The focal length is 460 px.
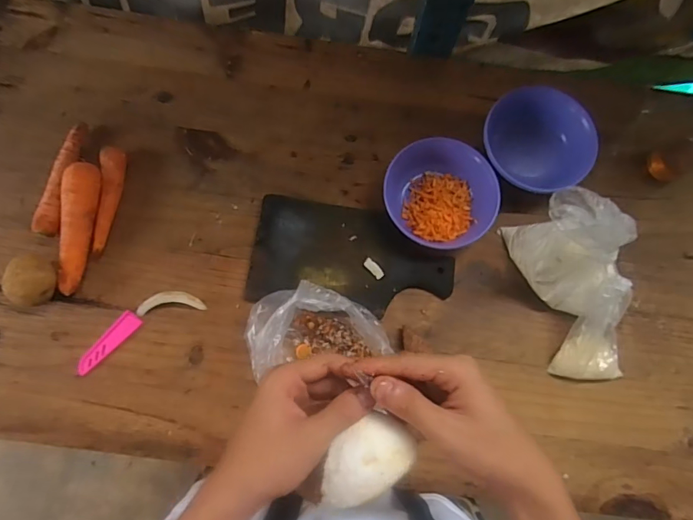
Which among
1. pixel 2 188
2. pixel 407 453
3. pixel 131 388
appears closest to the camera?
pixel 407 453

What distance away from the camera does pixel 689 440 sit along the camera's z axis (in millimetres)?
607

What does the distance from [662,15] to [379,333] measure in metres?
0.722

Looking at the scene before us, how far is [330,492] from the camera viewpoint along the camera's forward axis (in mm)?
321

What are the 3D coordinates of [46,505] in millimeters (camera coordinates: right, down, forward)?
(-856, 700, 1308)

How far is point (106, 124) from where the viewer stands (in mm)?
651

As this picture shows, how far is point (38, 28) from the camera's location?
70.4 cm

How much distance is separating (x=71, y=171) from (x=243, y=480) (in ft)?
1.586

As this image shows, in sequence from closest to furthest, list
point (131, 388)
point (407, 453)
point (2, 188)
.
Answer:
point (407, 453) → point (131, 388) → point (2, 188)

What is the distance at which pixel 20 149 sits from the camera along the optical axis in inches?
25.09

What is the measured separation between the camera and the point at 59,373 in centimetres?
56.5

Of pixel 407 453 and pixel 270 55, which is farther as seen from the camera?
pixel 270 55

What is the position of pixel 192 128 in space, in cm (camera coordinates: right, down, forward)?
(-22.1, -19.0, 66.1)

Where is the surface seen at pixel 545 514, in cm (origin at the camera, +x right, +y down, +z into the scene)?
(12.9, 16.5, 29.7)

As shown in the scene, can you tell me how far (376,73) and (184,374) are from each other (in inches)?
20.40

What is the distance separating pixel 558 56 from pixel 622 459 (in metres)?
0.694

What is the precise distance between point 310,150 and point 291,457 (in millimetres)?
461

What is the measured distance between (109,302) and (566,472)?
0.620m

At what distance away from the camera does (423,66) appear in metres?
0.724

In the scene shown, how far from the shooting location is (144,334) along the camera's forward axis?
22.84 inches

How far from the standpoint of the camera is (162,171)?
2.068 feet

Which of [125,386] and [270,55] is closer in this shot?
[125,386]

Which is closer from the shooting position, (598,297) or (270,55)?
(598,297)
